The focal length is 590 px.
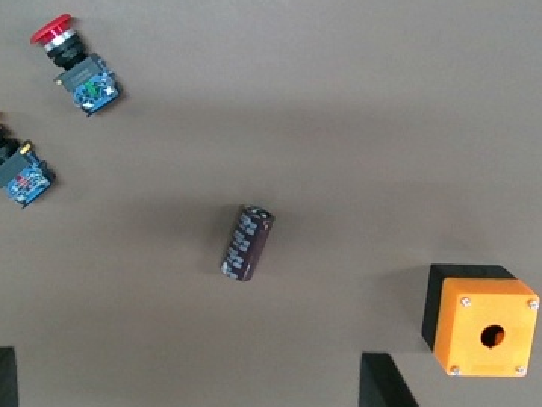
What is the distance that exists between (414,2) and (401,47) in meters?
0.039

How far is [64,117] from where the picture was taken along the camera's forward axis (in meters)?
0.485

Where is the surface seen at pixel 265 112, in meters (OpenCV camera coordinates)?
(-0.005, -0.079, 0.503)

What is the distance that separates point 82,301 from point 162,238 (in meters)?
0.098

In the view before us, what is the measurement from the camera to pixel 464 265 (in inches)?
22.38

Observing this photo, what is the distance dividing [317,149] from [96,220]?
206 mm

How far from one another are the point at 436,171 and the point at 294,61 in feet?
0.539

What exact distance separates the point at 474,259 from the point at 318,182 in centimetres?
16.9

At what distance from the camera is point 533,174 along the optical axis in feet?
1.798

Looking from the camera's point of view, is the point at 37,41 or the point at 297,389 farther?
the point at 297,389

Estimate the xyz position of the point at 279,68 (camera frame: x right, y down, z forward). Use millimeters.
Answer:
(7, -115, 492)

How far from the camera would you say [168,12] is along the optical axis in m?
0.467

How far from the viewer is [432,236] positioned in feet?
1.826

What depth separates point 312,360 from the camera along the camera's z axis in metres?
0.584

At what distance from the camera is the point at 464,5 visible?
493mm

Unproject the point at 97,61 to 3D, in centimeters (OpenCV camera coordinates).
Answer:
(-14.0, -11.5, 45.7)

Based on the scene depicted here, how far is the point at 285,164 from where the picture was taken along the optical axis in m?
0.519

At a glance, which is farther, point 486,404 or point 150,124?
point 486,404

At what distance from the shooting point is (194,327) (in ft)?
1.836

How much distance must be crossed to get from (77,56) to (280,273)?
26.3cm

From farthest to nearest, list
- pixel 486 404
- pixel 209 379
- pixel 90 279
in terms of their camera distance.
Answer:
pixel 486 404 → pixel 209 379 → pixel 90 279

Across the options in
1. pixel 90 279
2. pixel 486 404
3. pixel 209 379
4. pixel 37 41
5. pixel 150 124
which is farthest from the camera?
pixel 486 404

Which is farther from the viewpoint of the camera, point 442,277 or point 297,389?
point 297,389
